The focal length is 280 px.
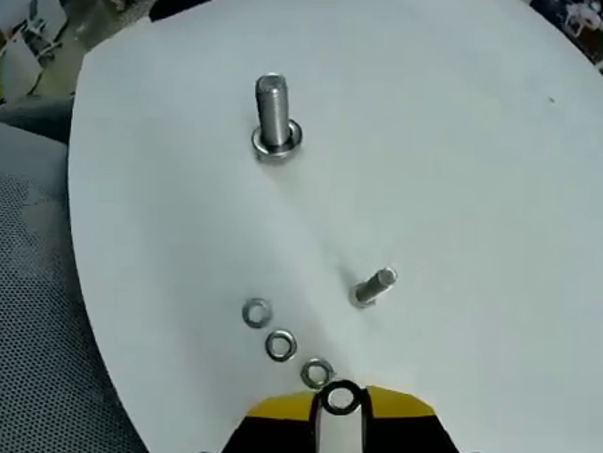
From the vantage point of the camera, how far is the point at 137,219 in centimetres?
19.8

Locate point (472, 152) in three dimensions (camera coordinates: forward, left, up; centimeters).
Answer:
(21.9, -15.1, 7.2)

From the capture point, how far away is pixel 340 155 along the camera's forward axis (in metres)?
0.21

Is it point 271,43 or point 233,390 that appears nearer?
point 233,390

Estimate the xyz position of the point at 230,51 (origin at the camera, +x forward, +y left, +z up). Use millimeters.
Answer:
(272, 84, 200)

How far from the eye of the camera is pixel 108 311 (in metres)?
0.17

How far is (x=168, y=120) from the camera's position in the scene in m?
0.23

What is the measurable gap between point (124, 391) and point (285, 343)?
129mm

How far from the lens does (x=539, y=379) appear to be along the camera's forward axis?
14.4cm

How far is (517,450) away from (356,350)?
0.575 feet

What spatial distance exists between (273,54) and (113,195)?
8.28 inches

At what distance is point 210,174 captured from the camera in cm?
21.0

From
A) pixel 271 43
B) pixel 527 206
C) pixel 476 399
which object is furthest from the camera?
pixel 271 43

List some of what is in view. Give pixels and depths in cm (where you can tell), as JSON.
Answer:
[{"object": "dark washer", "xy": [343, 398]}, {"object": "small threaded stud", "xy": [369, 285]}, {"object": "larger stud", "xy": [271, 116], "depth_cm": 17.1}, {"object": "table", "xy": [511, 183], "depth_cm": 20.9}]

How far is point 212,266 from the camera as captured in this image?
0.18 meters

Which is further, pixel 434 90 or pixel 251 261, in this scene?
pixel 434 90

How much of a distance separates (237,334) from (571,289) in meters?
0.29

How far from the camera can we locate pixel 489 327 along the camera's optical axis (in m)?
0.16
